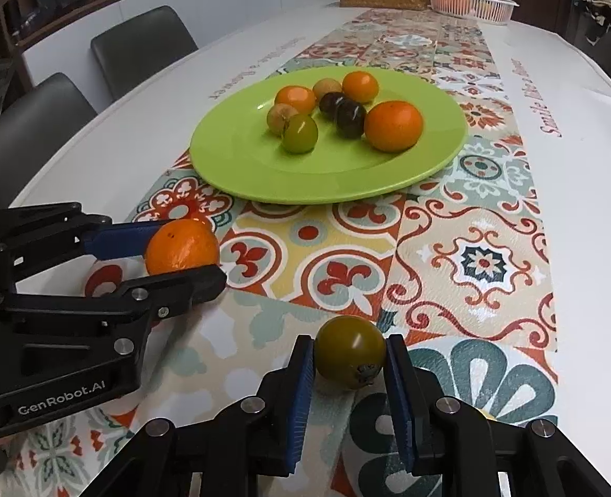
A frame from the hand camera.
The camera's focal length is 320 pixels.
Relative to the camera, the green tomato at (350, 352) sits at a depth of 10.5 centimetres.
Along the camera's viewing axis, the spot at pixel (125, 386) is 8.1 centimetres out.
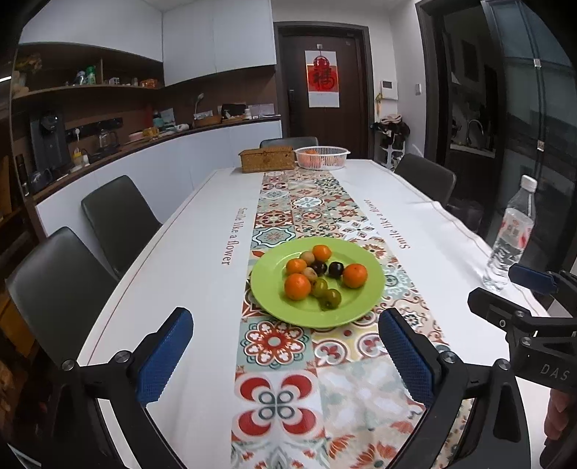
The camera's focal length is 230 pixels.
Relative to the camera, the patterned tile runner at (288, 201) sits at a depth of 69.3 centimetres.
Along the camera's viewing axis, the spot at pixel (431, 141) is 156.3 centimetres out.
